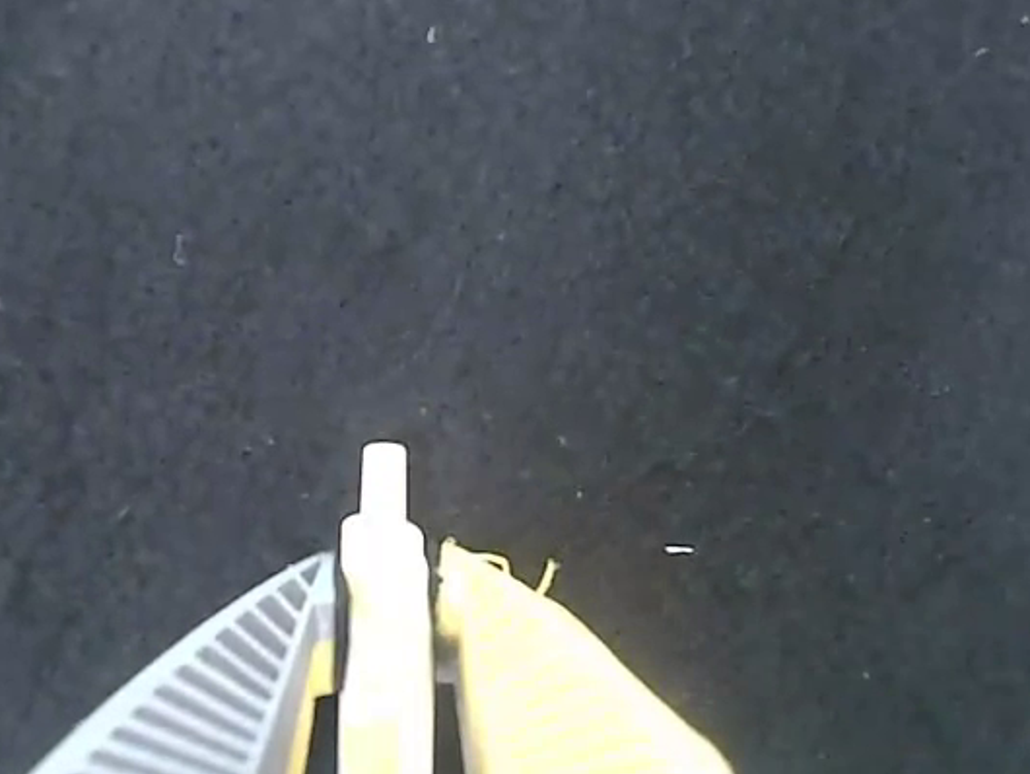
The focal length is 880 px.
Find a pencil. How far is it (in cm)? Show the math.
Position in the image: (383, 562)
Endpoints: (346, 646), (432, 646)
Apparent size = 432 - 346 = 86 px
Actual size ≈ 1.1 cm
Depth = focal length · actual size / apparent size = 880 · 1.1 / 86 = 11.3 cm
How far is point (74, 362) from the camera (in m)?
0.125
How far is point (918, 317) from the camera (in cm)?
13.6
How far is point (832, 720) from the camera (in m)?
0.142
